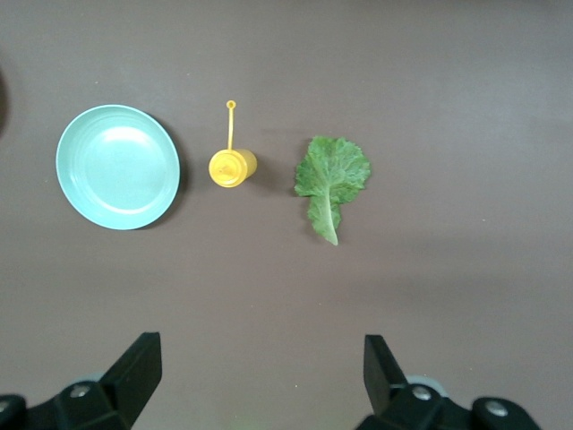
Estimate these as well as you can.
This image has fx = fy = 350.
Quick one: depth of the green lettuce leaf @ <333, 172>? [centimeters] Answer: About 55.5 cm.
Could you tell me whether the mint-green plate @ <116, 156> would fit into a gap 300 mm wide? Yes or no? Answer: yes
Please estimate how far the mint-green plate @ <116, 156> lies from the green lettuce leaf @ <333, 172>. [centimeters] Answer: It comes to 35.4 cm.
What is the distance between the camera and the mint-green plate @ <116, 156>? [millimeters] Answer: 564 mm.
